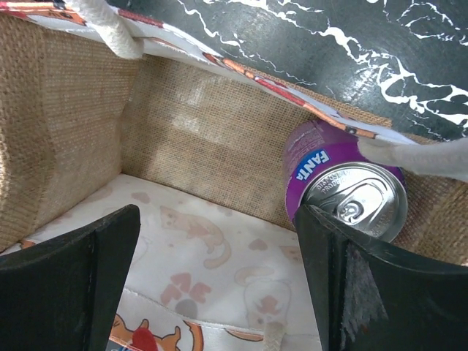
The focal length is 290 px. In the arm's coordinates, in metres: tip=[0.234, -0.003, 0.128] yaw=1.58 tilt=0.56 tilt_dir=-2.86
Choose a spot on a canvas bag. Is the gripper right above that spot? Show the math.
Canvas bag: at (70, 133)
Where the gripper would land: (243, 153)
Offset right in the image ≈ -0.083 m
Offset up in the image ≈ 0.037 m
Image right, in the arm's axes = (cos(yaw), sin(yaw)) = (cos(1.58), sin(1.58)) = (-0.009, 1.000)
Image up, in the arm's axes = (-sin(yaw), cos(yaw)) = (-1.000, -0.009)
Move = offset right × image right + offset up × image up = -0.083 × (-0.009, 1.000) + 0.037 × (-1.000, -0.009) = (-0.036, -0.083) m
Target = tip + move = (0.234, -0.003) + (-0.036, -0.083) = (0.198, -0.086) m
Length of the move = √((-0.036)² + (-0.083)²) = 0.090 m
Lined up (within 0.02 m)? 0.090 ≥ 0.02, so no
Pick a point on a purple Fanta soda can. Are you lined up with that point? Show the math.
Purple Fanta soda can: at (329, 175)
Where the gripper would land: (243, 153)
Offset right in the image ≈ 0.054 m
Offset up in the image ≈ 0.021 m (as if seen from straight overhead; perspective puts the point's pixel below the landing spot)
Image right, in the arm's axes = (cos(yaw), sin(yaw)) = (cos(1.58), sin(1.58)) = (-0.009, 1.000)
Image up, in the arm's axes = (-sin(yaw), cos(yaw)) = (-1.000, -0.009)
Move = offset right × image right + offset up × image up = 0.054 × (-0.009, 1.000) + 0.021 × (-1.000, -0.009) = (-0.021, 0.054) m
Target = tip + move = (0.234, -0.003) + (-0.021, 0.054) = (0.213, 0.051) m
Length of the move = √((-0.021)² + 0.054²) = 0.058 m
Lined up (within 0.02 m)? 0.058 ≥ 0.02, so no
